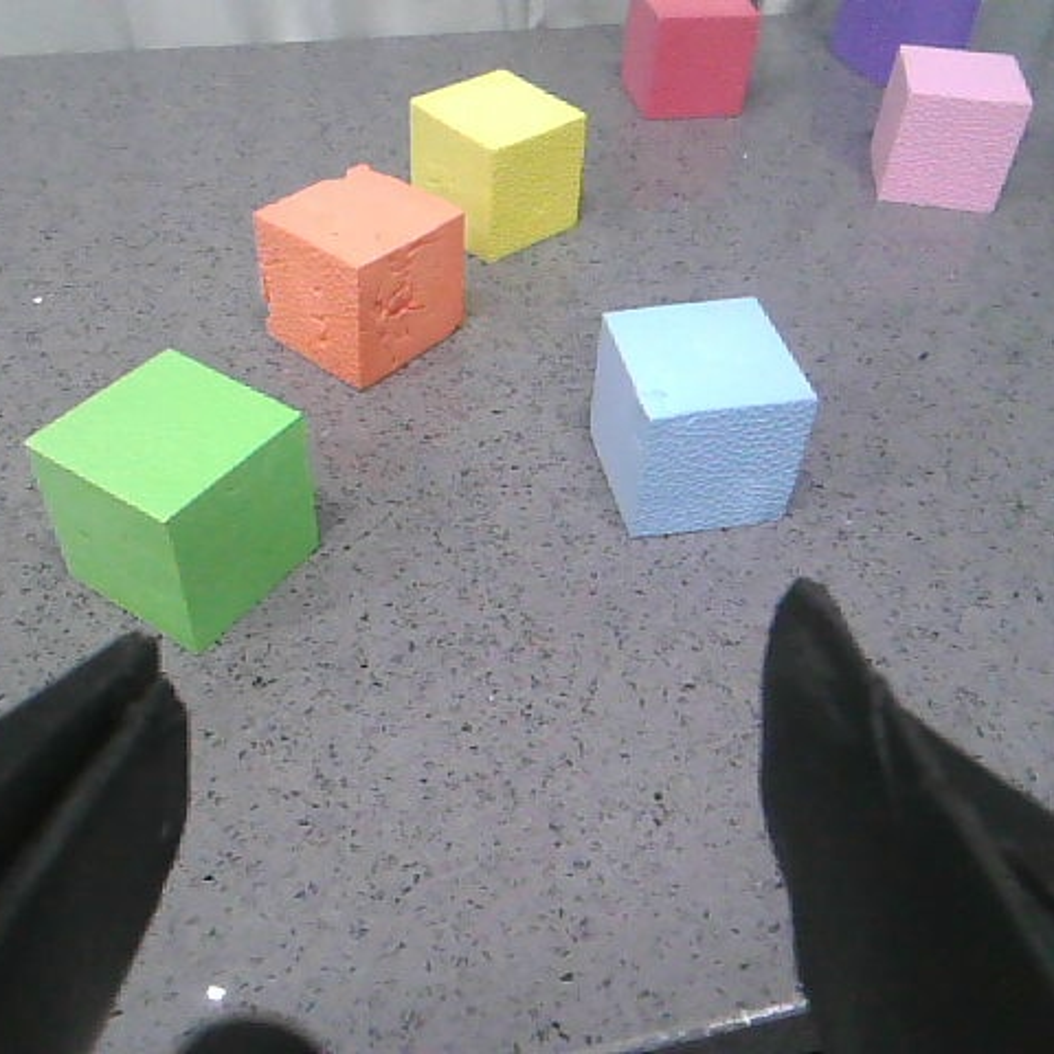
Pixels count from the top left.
After mirroring the image left-to-right, which would appear higher, the green cube at x=176, y=488 or the orange cube at x=361, y=253? the orange cube
An arrow drawn on the photo from the orange cube at x=361, y=253 to the green cube at x=176, y=488 points which way horizontally, left or right? left
Suppose the frame gets spun around a half turn. Would the green cube at x=176, y=488 then be to the left or right of the orange cube at x=361, y=253? right
